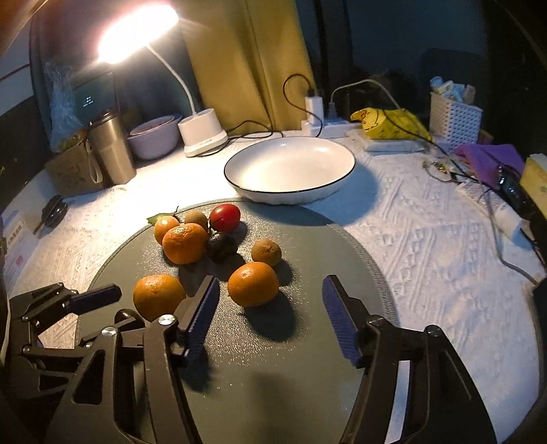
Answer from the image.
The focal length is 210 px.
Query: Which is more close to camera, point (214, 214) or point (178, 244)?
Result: point (178, 244)
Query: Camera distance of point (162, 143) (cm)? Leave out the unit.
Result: 41.1
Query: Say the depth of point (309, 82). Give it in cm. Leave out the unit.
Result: 35.8
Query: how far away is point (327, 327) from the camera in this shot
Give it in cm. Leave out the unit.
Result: 13.1
